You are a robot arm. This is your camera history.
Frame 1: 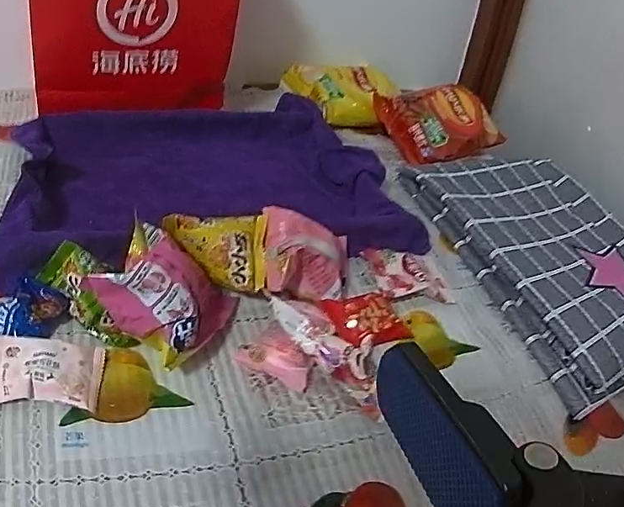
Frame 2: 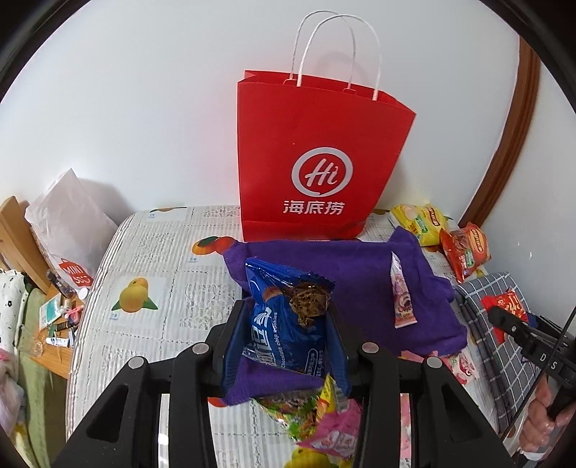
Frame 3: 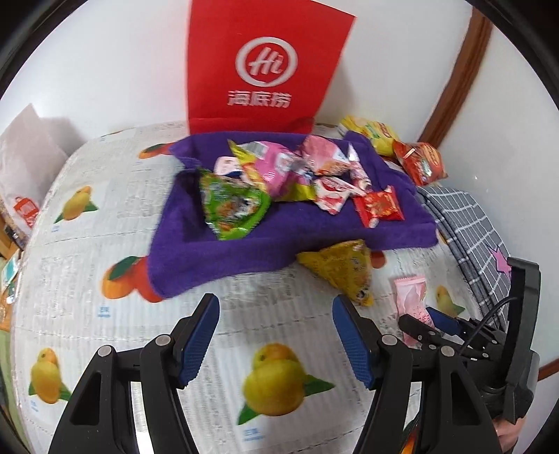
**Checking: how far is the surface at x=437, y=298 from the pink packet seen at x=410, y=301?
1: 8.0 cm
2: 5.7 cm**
1

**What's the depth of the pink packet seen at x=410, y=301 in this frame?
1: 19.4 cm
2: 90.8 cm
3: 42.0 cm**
1

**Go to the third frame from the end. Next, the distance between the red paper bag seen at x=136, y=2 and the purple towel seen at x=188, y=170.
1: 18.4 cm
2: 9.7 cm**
1

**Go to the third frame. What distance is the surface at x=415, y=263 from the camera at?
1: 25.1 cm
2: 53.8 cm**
1

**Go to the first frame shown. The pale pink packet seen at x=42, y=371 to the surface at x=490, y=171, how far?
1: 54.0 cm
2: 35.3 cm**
1

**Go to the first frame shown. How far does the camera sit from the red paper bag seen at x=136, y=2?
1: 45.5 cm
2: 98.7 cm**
1

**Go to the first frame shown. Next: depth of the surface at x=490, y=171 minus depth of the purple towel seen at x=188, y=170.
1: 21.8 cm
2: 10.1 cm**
2

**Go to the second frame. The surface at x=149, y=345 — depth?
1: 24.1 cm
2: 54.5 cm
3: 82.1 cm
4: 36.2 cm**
1

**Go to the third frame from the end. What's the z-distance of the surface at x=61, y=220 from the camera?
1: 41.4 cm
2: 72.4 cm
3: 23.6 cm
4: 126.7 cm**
1

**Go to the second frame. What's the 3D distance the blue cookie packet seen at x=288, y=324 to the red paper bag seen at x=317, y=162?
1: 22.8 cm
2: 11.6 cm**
1

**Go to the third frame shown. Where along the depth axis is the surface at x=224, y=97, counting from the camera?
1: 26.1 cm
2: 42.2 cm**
1

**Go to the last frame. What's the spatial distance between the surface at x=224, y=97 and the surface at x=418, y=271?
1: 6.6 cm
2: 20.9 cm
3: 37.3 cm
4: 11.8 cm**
3

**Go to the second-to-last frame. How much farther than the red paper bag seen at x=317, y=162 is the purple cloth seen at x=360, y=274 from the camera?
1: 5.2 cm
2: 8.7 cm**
2

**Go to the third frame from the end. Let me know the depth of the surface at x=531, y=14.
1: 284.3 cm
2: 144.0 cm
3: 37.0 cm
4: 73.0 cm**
4

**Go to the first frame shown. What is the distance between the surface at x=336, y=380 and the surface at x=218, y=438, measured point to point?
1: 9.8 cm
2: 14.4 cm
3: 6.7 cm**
1

